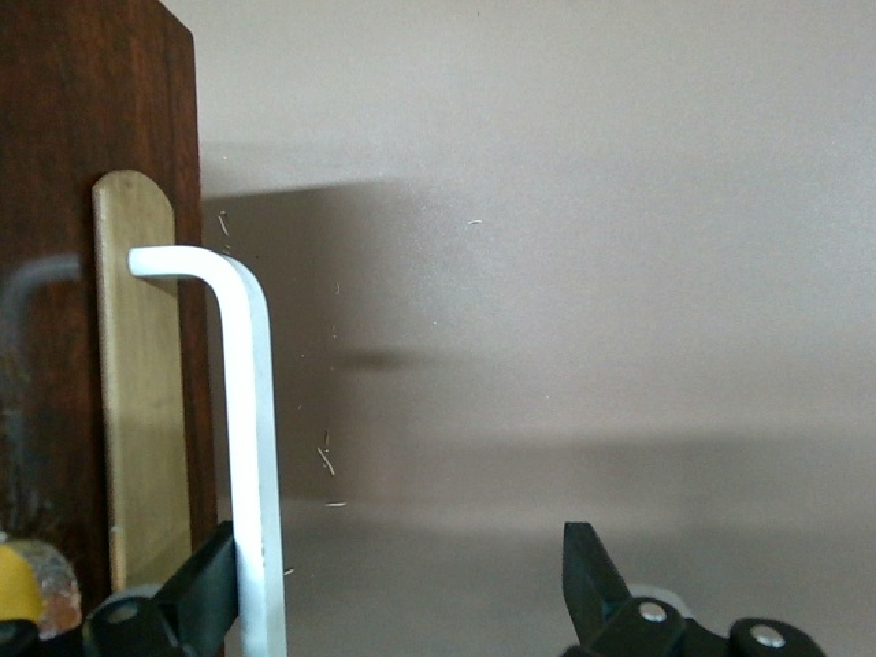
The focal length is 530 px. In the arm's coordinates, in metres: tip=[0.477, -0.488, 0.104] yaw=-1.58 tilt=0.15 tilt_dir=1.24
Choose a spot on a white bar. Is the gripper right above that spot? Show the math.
White bar: pixel (256, 453)
Where the gripper would land: (453, 445)
Gap right in the picture ≈ -0.032 m
Gap up in the picture ≈ 0.034 m
Picture right, in the arm's axes = (cos(yaw), sin(yaw)) = (cos(-1.58), sin(-1.58)) = (-0.009, -1.000)
Picture up, in the arm's axes = (-sin(yaw), cos(yaw)) = (1.000, -0.009)
Move = gap right * picture right + gap up * picture up = -0.032 * (-0.009, -1.000) + 0.034 * (1.000, -0.009) = (0.034, 0.032) m
Target = tip + move = (0.477, -0.488) + (0.034, 0.032) = (0.511, -0.456) m
Length of the move = sqrt(0.034^2 + 0.032^2) = 0.047 m
Lined up (within 0.02 m)? 0.047 >= 0.02, so no
